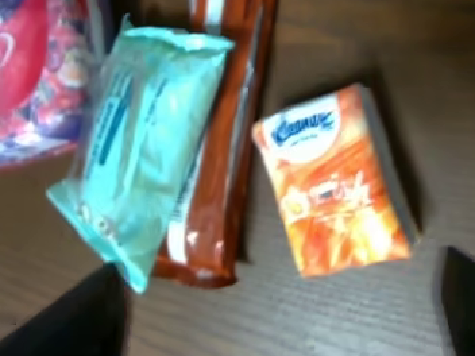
Which way could the long reddish-brown foil bar wrapper slide in the image and risk hitting the pale teal plastic wipes packet at <142, 143>, left or right?
=> Left.
Would moving the gripper leftward in the image take it from the pale teal plastic wipes packet at <142, 143> toward the long reddish-brown foil bar wrapper?
=> No.
After turning the picture upside down, would the pale teal plastic wipes packet at <142, 143> end up nearer the bottom edge than the long reddish-brown foil bar wrapper?
=> No.
